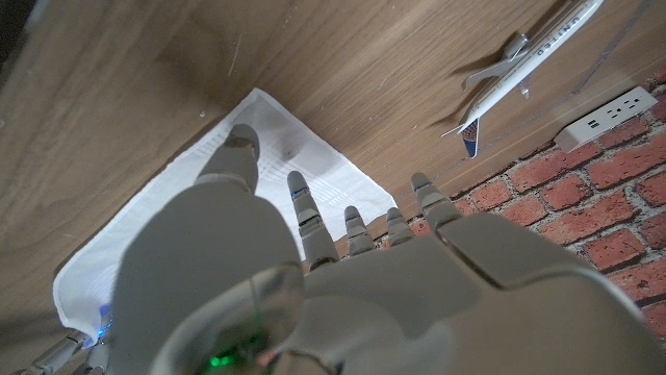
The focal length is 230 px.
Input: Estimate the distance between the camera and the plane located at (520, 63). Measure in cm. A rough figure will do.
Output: approx. 20 centimeters
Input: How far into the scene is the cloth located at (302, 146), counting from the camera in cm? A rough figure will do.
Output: approx. 20 centimeters
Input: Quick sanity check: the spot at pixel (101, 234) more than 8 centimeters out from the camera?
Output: yes
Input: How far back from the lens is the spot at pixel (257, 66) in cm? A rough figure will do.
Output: approx. 13 centimeters
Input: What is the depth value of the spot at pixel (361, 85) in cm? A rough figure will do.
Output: approx. 17 centimeters
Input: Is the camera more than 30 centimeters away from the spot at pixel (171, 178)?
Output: no
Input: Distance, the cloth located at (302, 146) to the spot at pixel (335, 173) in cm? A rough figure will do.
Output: approx. 7 centimeters
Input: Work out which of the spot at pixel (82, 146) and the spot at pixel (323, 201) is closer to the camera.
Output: the spot at pixel (82, 146)
